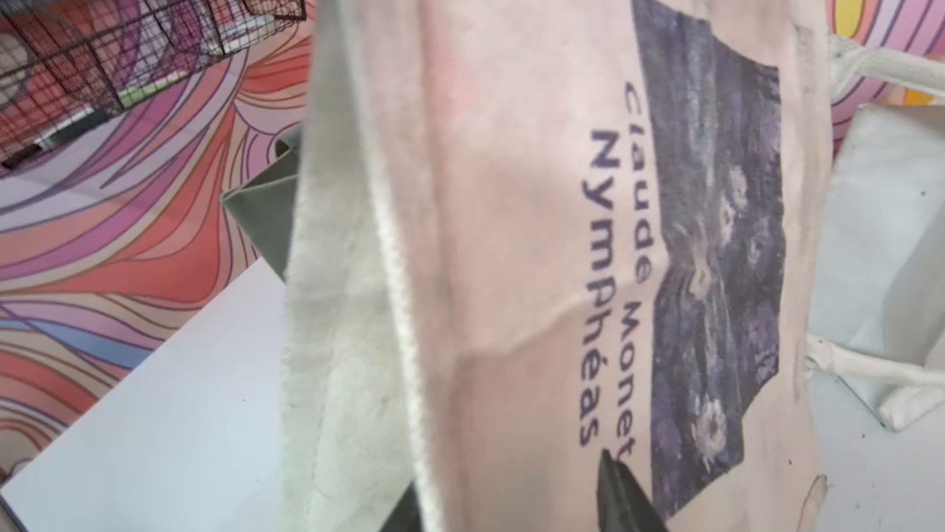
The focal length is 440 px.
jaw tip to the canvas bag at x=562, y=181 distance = 62 mm.
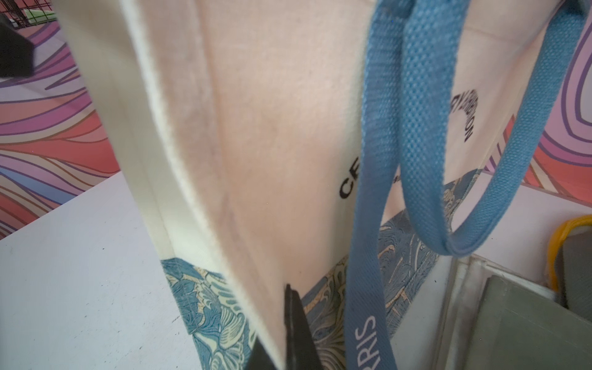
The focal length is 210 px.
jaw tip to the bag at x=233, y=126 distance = 77 mm.
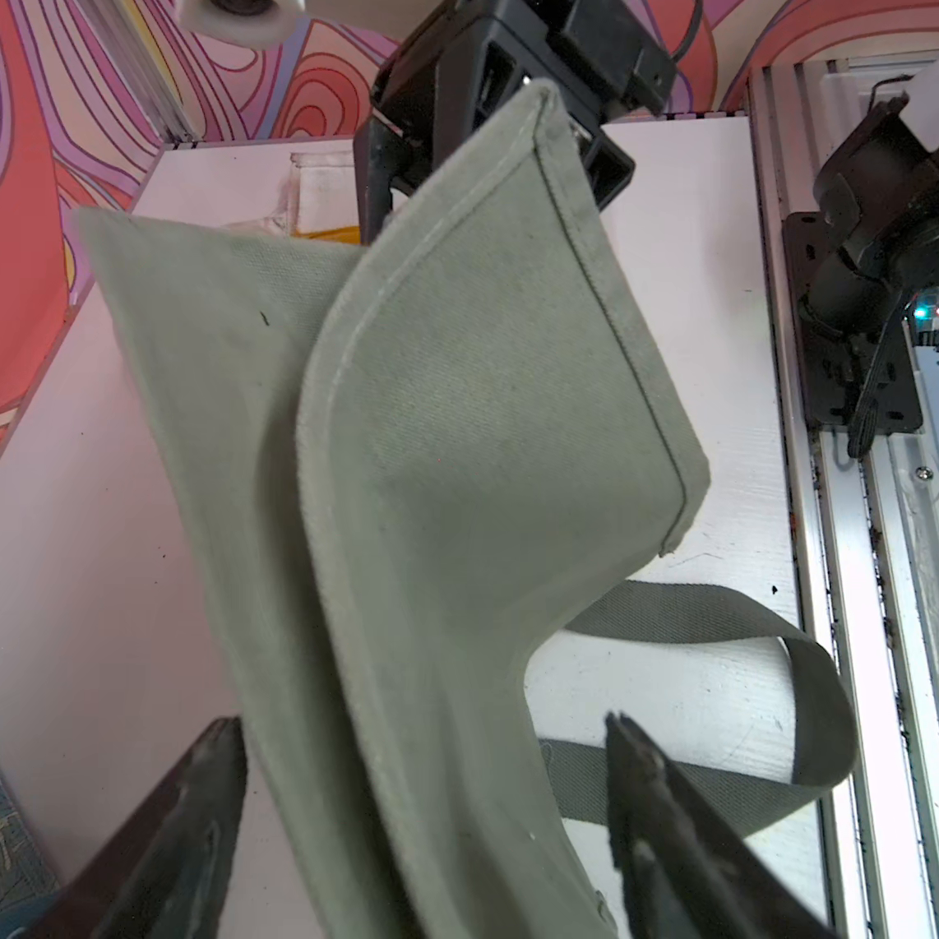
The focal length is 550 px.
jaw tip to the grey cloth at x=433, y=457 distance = 72 mm.
